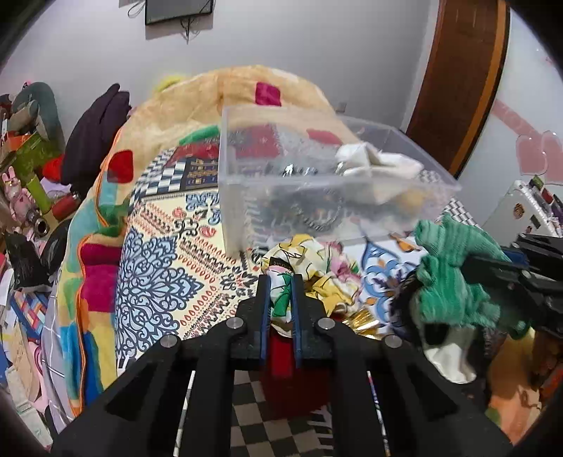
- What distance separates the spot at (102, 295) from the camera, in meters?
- About 0.252 meters.
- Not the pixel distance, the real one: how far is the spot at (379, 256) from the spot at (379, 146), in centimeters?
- About 20.4 centimeters.
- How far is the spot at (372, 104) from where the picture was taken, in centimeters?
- About 163.3 centimeters.
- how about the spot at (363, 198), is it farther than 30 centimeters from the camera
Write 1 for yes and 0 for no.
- 0
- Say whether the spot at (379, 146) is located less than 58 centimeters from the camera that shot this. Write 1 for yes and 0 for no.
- 1
